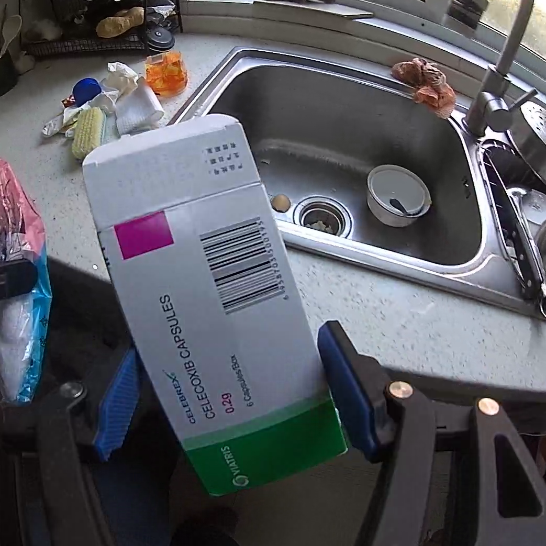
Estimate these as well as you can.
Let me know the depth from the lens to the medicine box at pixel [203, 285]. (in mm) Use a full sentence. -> The range from the camera to the medicine box at pixel [203, 285] is 89 mm.
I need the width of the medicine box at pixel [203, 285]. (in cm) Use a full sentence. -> The span of the medicine box at pixel [203, 285] from edge to edge is 5.1 cm.
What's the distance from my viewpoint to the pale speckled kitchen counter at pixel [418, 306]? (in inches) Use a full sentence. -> The depth of the pale speckled kitchen counter at pixel [418, 306] is 9.7 in.
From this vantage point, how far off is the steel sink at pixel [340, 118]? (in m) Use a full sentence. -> The distance from the camera to the steel sink at pixel [340, 118] is 0.537 m.
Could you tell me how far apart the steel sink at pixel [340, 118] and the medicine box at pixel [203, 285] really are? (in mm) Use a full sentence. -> The actual distance between the steel sink at pixel [340, 118] and the medicine box at pixel [203, 285] is close to 546 mm.
